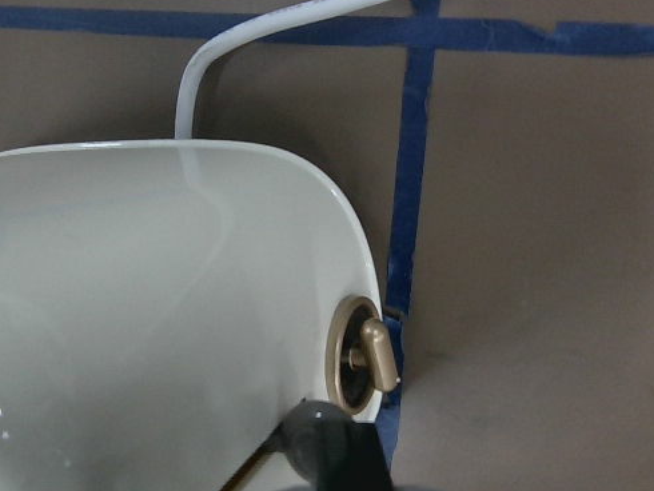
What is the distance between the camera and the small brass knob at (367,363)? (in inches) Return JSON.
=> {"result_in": 7.9}
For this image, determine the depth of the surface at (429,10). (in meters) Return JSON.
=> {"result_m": 0.202}
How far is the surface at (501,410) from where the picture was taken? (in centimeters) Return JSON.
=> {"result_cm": 23.8}
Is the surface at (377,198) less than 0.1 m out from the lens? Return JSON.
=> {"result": false}
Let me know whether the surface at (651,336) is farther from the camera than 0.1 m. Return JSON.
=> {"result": true}
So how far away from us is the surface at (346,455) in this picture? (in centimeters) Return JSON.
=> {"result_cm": 13.8}
